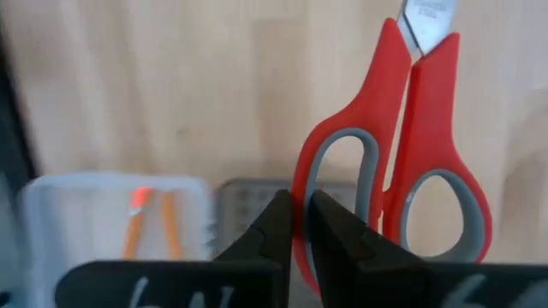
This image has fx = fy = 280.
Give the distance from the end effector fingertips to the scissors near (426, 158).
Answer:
2.1 inches
